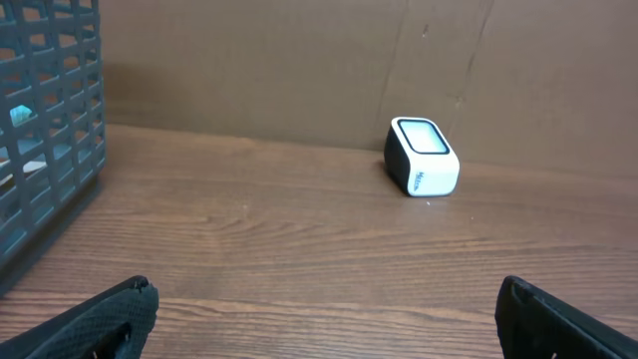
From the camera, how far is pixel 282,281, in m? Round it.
Roughly 0.32 m from the viewpoint.
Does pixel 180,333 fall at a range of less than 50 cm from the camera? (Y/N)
Y.
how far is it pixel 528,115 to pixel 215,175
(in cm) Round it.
Best guess: 59 cm.
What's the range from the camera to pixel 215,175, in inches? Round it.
Estimated at 19 in.
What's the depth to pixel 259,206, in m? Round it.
It's roughly 0.43 m from the lens.
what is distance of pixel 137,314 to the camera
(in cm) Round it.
Pixel 137,314 sits about 9 cm away.
